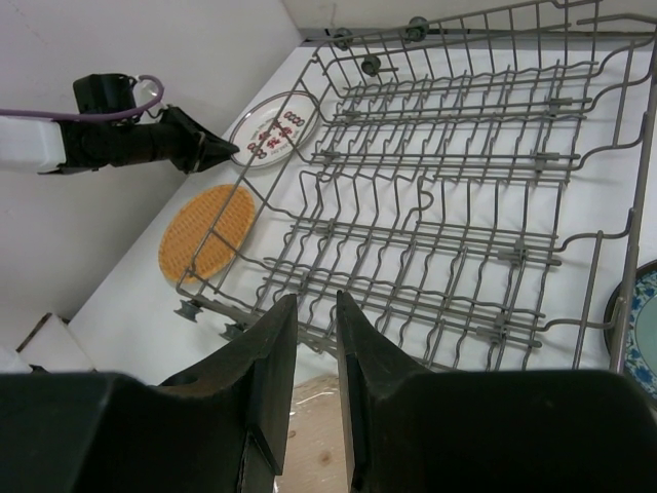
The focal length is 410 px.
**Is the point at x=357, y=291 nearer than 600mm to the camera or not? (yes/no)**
Yes.

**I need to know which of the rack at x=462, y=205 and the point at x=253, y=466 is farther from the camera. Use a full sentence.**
Ranking the rack at x=462, y=205 and the point at x=253, y=466 by depth, the farther comes out as the rack at x=462, y=205.

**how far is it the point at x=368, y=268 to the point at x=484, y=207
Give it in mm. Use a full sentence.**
The direct distance between the point at x=368, y=268 and the point at x=484, y=207 works out to 147mm.

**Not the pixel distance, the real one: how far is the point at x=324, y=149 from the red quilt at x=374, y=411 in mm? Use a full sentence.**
I'd need a view that shows the red quilt, and this one doesn't.

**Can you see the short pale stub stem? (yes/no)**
No.

